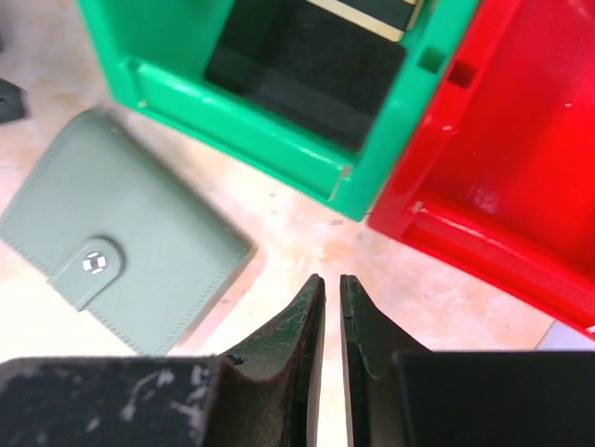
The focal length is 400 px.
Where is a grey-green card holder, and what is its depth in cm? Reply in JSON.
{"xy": [134, 249], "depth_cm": 19.0}
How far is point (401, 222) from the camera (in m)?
0.157
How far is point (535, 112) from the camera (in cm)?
18.7
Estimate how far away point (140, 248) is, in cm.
19.0
